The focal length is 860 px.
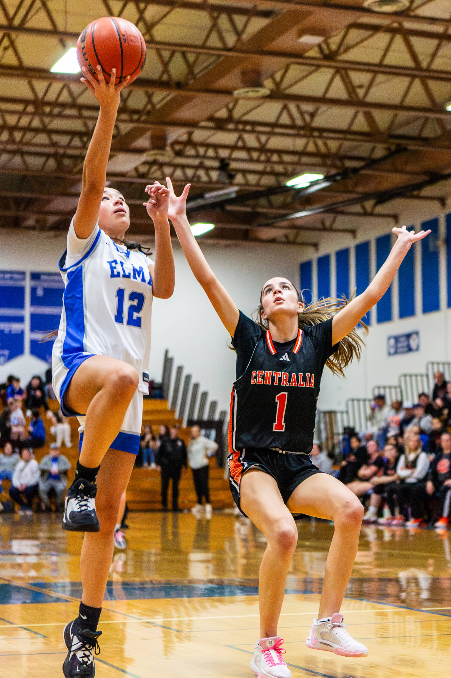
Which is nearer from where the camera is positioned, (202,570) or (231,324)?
(231,324)

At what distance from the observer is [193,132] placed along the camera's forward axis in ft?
61.4

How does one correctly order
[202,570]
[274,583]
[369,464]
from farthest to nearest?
[369,464]
[202,570]
[274,583]

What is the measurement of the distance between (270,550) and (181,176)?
19305mm

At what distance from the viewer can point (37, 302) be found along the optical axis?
74.8ft

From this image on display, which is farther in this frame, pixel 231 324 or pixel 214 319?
pixel 214 319

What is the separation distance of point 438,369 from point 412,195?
4278 millimetres

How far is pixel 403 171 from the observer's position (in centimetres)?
1827

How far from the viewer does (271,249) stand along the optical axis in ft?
83.2

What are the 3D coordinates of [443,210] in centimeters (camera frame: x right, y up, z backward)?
(502, 297, -1978)

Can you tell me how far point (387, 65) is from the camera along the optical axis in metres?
13.0

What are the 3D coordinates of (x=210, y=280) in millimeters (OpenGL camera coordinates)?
(-68, 267, -3906)

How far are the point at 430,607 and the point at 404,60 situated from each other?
1240 cm

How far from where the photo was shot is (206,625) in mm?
4473

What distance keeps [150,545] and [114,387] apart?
271 inches

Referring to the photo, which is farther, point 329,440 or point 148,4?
point 329,440

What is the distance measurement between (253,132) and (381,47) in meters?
3.06

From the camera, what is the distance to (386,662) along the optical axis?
142 inches

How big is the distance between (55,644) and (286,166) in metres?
18.3

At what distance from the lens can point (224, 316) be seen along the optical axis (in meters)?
3.96

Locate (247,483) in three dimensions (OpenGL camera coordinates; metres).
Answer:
(0.10, -0.62, -3.69)

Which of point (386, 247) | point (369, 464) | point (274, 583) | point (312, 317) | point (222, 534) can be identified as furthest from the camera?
point (386, 247)

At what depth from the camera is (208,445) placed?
17438 mm
